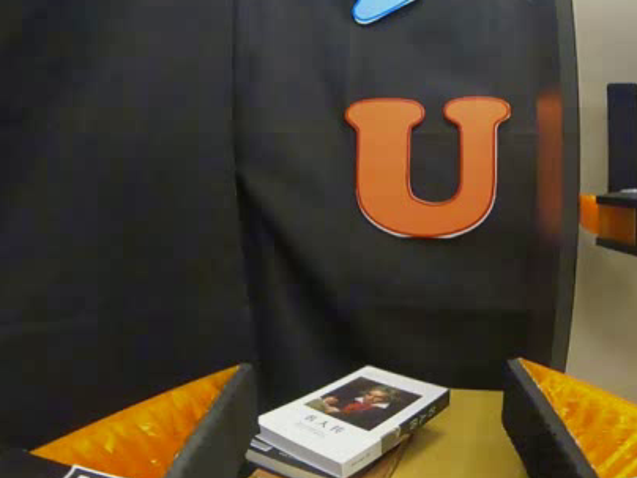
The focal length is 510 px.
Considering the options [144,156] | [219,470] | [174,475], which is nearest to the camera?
[174,475]

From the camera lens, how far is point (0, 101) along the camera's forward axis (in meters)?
0.59

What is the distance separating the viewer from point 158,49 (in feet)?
2.60

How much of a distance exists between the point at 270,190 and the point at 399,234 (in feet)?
0.91

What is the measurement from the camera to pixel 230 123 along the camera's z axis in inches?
37.15

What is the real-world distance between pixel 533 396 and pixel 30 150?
733 mm

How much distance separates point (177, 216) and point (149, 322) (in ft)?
0.71

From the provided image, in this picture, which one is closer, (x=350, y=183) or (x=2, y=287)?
(x=2, y=287)

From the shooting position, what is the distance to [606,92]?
1.236ft

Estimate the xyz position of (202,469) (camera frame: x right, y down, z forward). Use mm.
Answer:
(-29, 63, 107)

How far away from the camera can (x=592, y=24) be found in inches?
14.44

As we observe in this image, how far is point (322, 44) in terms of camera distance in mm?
950

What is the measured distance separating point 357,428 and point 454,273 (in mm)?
430

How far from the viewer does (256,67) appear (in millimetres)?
966

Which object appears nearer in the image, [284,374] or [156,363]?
[156,363]

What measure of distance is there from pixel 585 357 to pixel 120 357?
2.309ft

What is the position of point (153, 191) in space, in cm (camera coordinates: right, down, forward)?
(-28.4, -8.2, 83.1)

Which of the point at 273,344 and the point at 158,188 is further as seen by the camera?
the point at 273,344

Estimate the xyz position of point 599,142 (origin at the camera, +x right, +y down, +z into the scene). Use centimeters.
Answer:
(24.7, -9.0, 38.7)

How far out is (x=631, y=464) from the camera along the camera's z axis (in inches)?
3.28

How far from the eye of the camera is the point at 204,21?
0.86 meters

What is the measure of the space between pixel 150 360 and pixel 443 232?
0.61 m

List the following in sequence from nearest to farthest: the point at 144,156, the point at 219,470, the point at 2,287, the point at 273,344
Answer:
the point at 219,470, the point at 2,287, the point at 144,156, the point at 273,344
